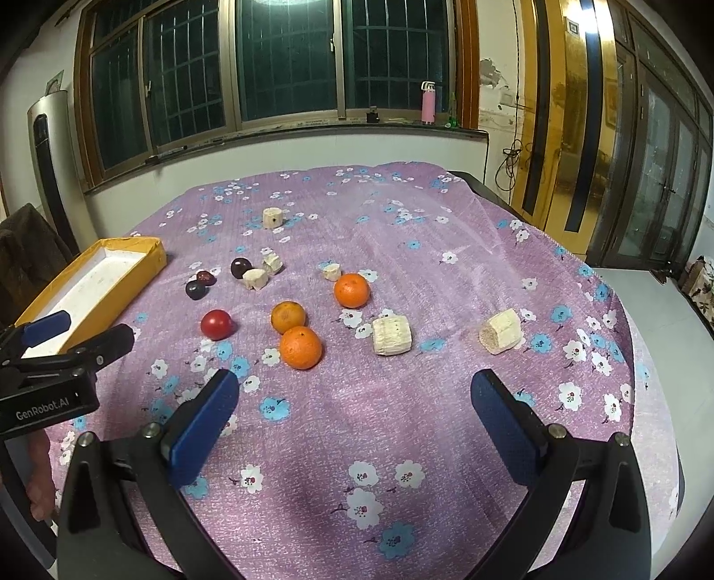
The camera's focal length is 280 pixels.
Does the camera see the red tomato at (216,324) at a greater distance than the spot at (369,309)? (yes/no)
No.
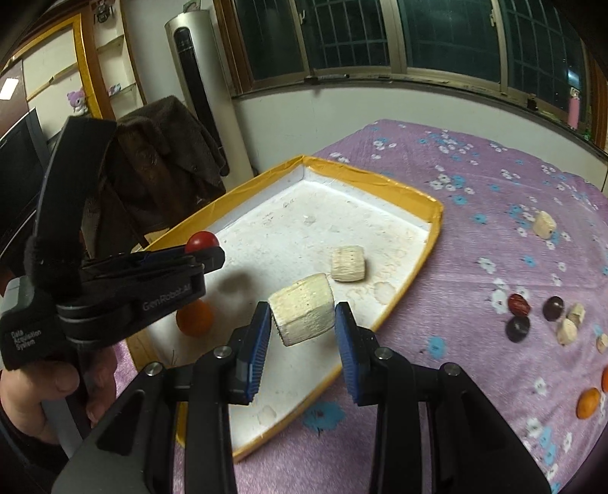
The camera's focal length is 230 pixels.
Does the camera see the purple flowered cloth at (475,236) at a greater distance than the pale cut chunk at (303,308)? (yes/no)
Yes.
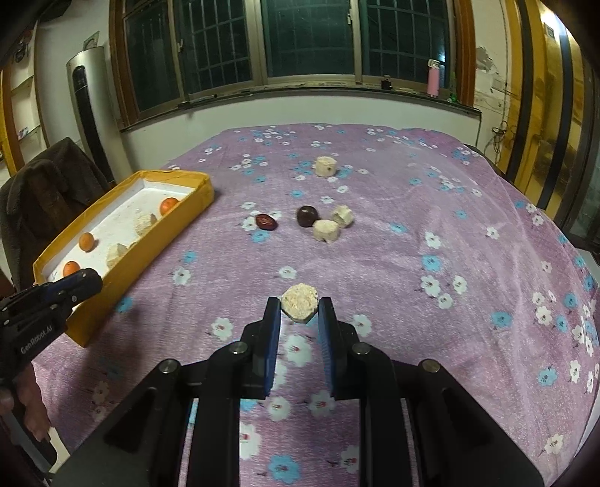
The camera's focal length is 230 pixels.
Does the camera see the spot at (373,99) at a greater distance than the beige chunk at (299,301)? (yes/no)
Yes.
